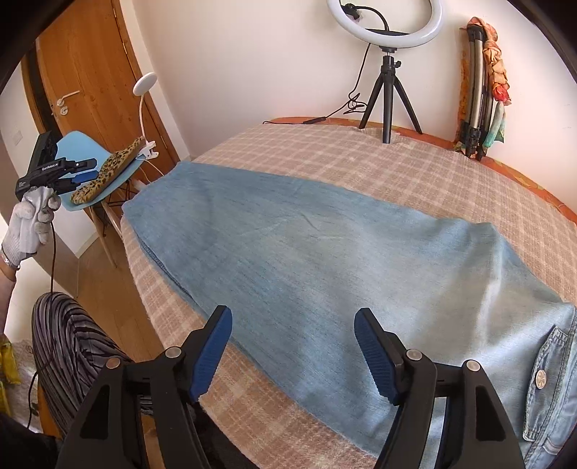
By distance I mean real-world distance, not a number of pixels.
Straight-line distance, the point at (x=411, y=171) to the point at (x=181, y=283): 37.9cm.
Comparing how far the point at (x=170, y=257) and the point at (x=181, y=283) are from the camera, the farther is the point at (x=170, y=257).
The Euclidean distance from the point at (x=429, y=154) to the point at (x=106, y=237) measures 158.6cm.
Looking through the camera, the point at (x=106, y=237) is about 104.1cm away.
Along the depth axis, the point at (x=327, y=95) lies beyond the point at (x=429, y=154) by 19.2cm.
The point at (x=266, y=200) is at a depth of 32.0cm.
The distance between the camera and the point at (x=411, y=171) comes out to 31.5cm.
